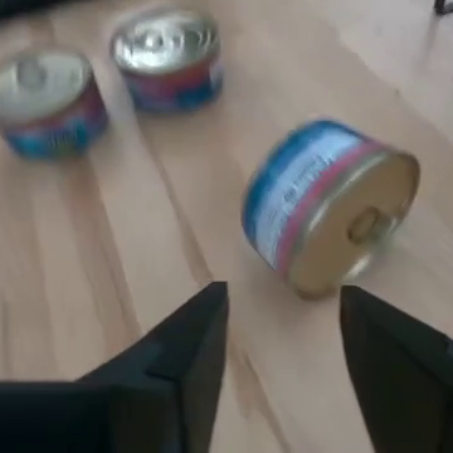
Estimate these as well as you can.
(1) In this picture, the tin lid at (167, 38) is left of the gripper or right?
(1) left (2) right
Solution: 1
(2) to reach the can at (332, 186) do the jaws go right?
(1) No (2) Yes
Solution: 2
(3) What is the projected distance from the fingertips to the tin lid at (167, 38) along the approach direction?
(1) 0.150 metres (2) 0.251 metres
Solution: 2
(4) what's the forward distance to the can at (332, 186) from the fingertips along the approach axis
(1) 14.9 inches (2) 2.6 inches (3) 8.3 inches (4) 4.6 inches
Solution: 2
